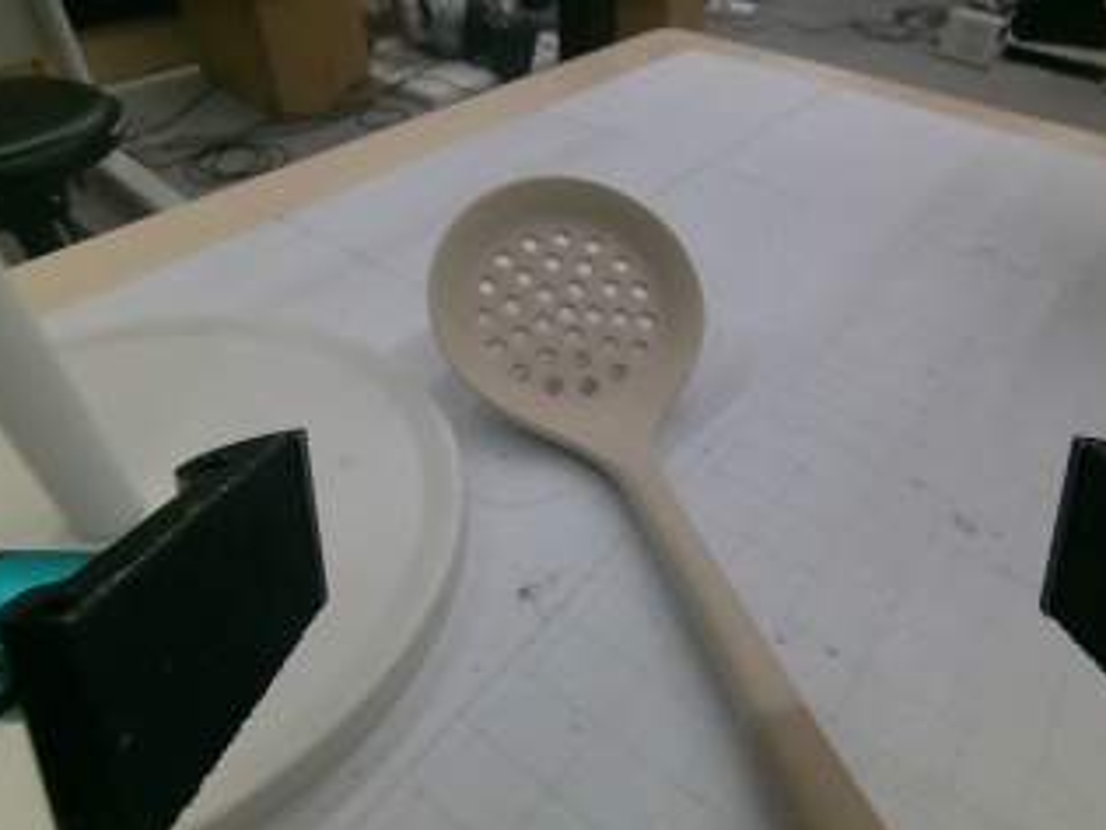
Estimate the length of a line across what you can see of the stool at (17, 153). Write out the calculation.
Physical span ~ 22.3 cm
Opposite edges: (17, 78), (17, 243)
Span in pixels = 243 - 78 = 165 px
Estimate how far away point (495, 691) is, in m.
0.20
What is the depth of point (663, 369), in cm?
28.7
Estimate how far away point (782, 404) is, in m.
0.29
